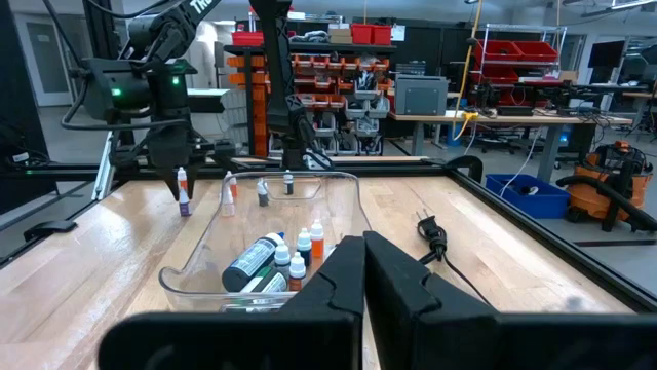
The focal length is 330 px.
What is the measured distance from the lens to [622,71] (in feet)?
12.86

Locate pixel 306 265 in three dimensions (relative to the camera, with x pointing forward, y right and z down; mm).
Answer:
(407, -29, 95)

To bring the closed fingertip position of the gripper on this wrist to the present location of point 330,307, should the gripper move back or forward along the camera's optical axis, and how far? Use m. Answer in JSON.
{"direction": "back", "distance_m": 0.050}

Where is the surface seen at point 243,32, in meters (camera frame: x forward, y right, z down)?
(2.339, -0.610, -1.101)

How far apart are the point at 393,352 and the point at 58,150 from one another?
3.57 metres

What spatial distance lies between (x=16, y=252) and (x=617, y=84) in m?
4.99

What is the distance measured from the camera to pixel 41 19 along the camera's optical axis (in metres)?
3.71

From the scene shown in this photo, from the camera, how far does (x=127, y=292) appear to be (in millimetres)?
355

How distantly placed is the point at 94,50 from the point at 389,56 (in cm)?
190.9

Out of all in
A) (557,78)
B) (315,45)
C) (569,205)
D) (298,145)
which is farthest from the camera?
(557,78)

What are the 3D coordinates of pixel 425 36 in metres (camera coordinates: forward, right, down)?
(3.761, 1.089, -1.724)

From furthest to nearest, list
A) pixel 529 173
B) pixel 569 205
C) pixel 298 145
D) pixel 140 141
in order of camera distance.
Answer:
pixel 529 173
pixel 569 205
pixel 298 145
pixel 140 141

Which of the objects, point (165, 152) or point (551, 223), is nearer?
point (165, 152)

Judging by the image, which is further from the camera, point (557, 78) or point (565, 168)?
point (557, 78)

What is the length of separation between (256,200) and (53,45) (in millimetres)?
4800

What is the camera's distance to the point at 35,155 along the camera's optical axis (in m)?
0.71

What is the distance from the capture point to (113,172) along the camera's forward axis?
637 millimetres

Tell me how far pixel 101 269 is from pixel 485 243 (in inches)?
20.00

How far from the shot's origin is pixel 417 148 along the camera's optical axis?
262.4 cm

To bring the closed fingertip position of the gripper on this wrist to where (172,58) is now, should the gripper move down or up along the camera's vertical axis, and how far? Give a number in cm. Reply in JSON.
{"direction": "up", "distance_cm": 20.1}

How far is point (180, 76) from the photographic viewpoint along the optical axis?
1.538 ft

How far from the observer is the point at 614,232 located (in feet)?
7.40

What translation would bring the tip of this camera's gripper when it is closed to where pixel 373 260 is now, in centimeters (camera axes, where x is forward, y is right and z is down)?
(-2.4, 0.1, 0.0)

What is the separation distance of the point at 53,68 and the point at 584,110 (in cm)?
563.2

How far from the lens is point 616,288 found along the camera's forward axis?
1.220 feet

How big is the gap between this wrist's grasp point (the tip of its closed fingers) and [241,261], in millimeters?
273

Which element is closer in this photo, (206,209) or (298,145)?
(206,209)
